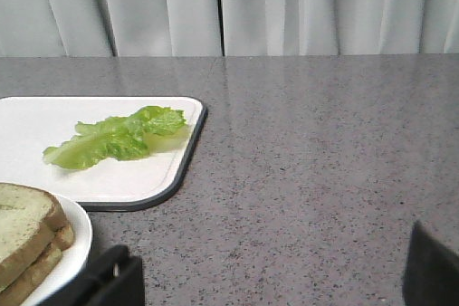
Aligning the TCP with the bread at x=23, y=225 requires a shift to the left.
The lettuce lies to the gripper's left.
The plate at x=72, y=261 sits twenty-nine centimetres from the gripper's fingertips.
